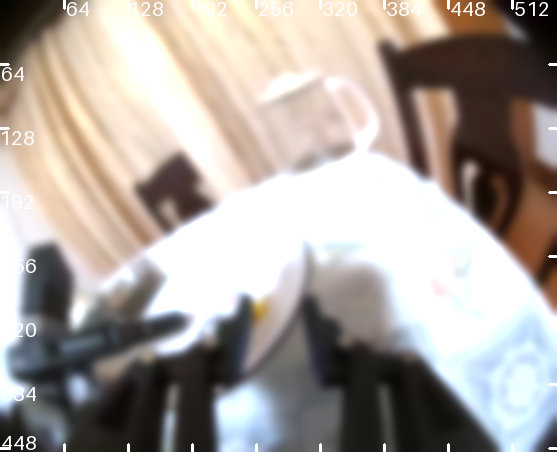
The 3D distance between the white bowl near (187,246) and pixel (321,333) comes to 32.0 cm.
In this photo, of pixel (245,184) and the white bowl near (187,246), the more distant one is pixel (245,184).
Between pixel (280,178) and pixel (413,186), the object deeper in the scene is pixel (280,178).
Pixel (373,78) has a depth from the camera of 51.3 cm.
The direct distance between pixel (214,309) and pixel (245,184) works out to 54.5 cm.
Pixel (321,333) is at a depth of 8.6 cm.
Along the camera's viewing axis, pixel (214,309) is 18.0 cm out.
